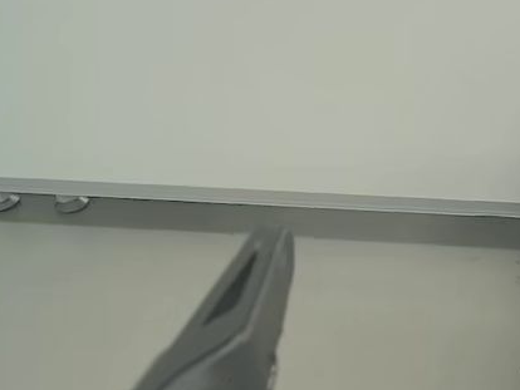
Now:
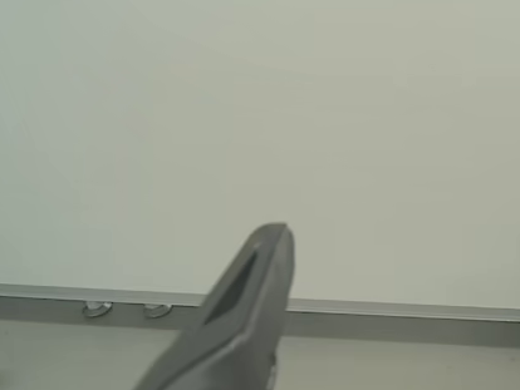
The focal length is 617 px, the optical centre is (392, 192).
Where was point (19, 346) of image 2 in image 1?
out of view
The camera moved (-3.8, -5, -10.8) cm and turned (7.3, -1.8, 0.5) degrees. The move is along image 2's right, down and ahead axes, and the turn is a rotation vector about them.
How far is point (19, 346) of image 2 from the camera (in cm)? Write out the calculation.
Same point in image 1: out of view, so can't triangulate
Estimated depth ≈ 82.5 cm
